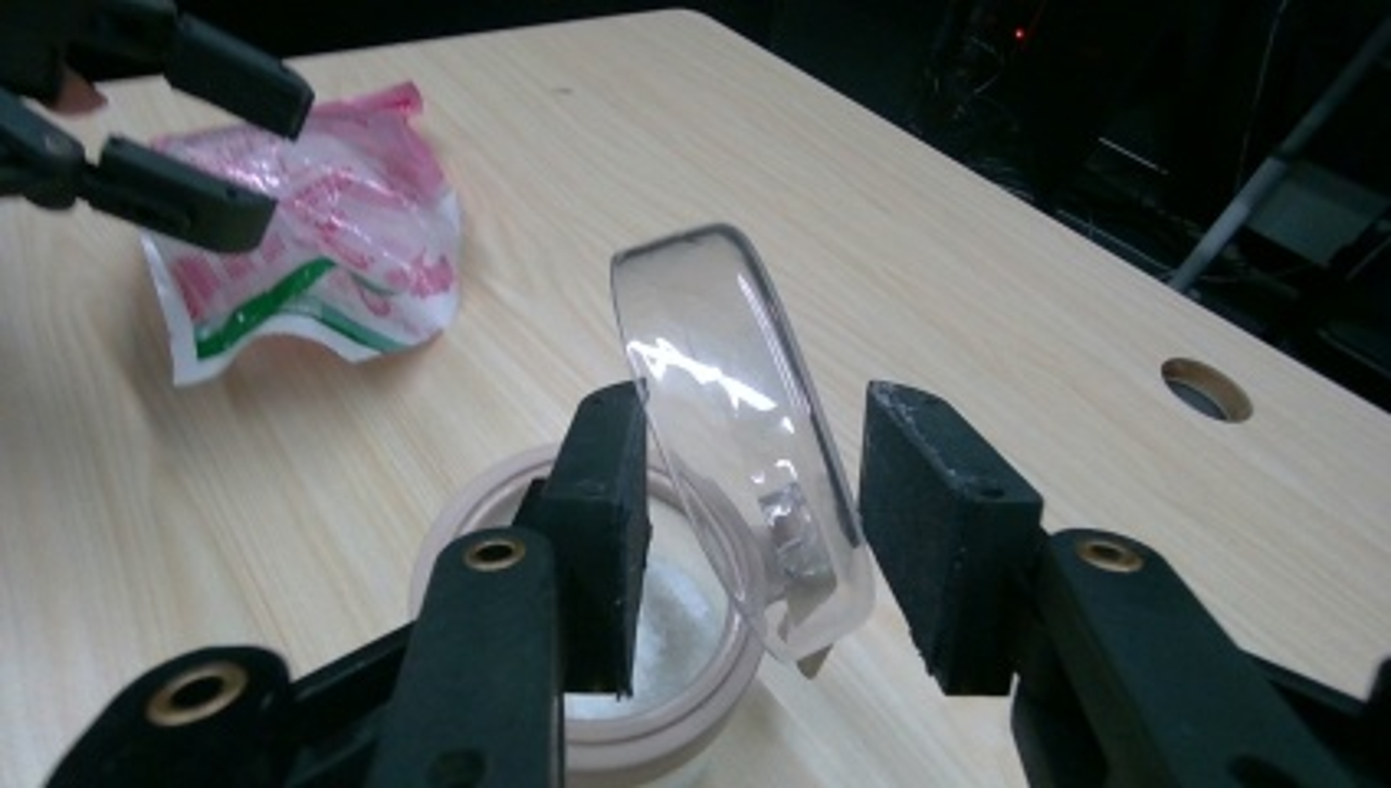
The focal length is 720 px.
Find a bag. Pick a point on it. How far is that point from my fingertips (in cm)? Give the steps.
Where the fingertips would meet: at (750, 435), depth ≈ 11.2 cm
Bag: at (326, 231), depth ≈ 29.5 cm
Forward = object depth - fingertip depth = 29.5 - 11.2 = 18.3 cm
Right of the fingertips ≈ -16.2 cm
Down from the fingertips ≈ -7.4 cm
Distance = √(forward² + right² + down²) = √(18.3² + (-16.2)² + (-7.4)²) = 25.5 cm
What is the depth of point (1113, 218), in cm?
189.5
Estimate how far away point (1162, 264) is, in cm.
176.0
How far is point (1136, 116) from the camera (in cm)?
191.3
